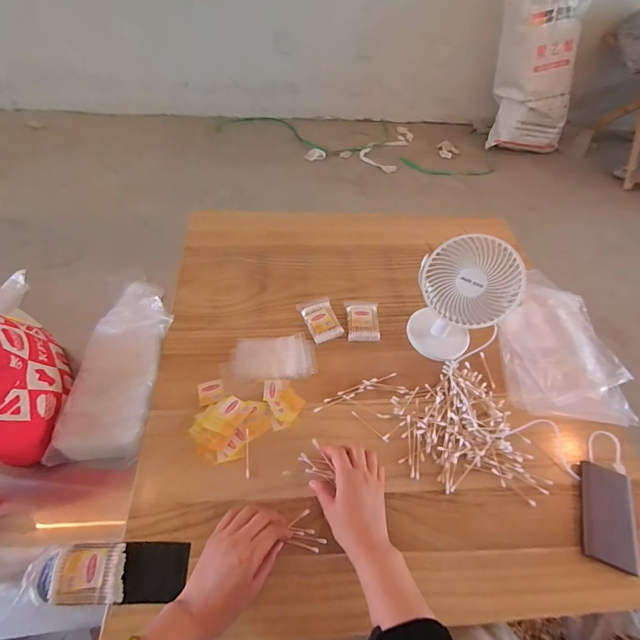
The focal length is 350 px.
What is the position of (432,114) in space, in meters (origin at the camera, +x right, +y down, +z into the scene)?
(0.694, -1.269, 2.186)

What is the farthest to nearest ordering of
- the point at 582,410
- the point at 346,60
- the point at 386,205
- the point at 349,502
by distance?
1. the point at 346,60
2. the point at 386,205
3. the point at 582,410
4. the point at 349,502

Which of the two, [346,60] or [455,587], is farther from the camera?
[346,60]

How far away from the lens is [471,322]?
21.52 inches

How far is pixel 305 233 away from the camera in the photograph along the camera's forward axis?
824 mm

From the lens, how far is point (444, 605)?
17.66 inches

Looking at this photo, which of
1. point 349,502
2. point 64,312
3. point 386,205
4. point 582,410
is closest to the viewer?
point 349,502

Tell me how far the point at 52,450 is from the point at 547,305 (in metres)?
0.91

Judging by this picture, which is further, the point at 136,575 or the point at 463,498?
the point at 463,498

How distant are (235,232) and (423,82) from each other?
6.299 ft

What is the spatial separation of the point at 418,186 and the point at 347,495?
1647 mm

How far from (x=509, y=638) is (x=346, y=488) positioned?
0.27m

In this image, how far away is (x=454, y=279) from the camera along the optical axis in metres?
0.54

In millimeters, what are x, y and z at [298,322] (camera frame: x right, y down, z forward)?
(-39, 5, 661)

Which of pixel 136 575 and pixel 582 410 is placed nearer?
pixel 136 575

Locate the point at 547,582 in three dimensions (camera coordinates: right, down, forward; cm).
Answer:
(29.8, 34.4, 46.4)

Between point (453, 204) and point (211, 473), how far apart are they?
5.344 feet

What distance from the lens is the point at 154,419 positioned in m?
0.55

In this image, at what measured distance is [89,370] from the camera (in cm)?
57.4

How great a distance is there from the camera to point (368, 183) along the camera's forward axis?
184.1 cm

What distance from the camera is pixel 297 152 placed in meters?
1.95

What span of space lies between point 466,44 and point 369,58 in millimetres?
520

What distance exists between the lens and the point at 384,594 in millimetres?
362
